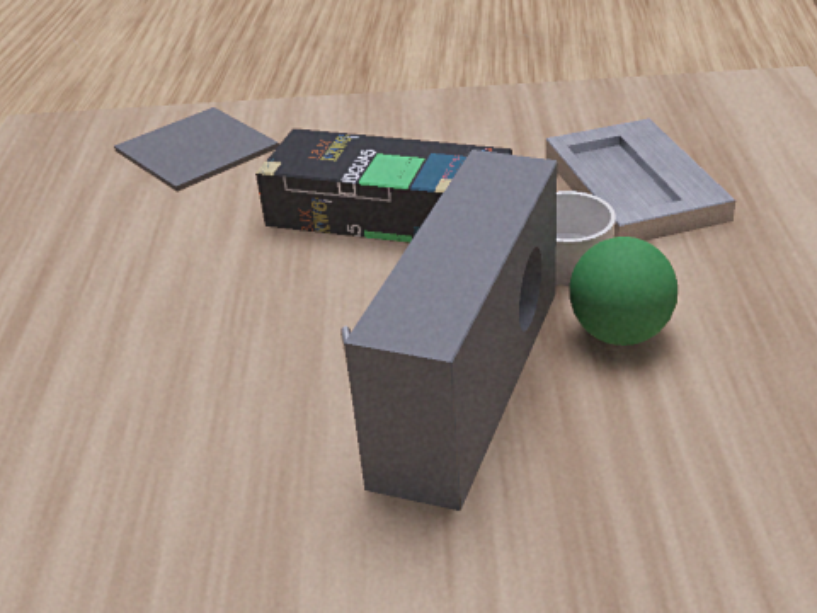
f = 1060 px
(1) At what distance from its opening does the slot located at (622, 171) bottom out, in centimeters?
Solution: 0.5
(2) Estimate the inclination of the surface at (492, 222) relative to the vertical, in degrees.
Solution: 90
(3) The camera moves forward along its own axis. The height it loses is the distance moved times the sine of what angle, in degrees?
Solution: 37
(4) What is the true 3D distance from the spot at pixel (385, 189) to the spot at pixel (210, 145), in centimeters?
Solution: 13.0
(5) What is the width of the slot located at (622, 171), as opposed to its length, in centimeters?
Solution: 2.7
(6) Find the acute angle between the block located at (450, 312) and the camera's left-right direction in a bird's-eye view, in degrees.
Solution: 69
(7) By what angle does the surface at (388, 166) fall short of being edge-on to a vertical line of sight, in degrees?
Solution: 90
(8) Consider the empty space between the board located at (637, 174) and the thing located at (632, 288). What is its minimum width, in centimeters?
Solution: 4.0
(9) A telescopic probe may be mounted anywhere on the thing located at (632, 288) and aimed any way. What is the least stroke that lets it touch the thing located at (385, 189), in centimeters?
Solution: 5.5
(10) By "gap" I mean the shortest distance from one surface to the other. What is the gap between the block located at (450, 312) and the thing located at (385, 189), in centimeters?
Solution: 2.2
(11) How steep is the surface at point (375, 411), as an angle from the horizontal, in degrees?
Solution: 90
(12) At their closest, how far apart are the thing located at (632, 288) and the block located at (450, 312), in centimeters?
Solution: 1.0
